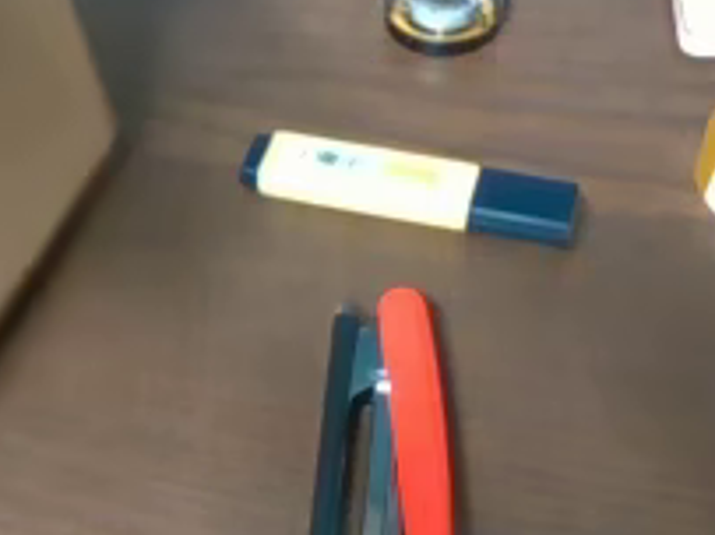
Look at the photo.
Pixel (611, 167) is at a depth of 43 cm.
The range from the camera to pixel (332, 315) is 39 cm.
The distance between the lens and pixel (202, 406) is 37 cm.
Pixel (114, 212) lies at a distance from pixel (294, 230) of about 7 cm.
Straight-line distance, pixel (568, 307) to pixel (202, 406): 12 cm.
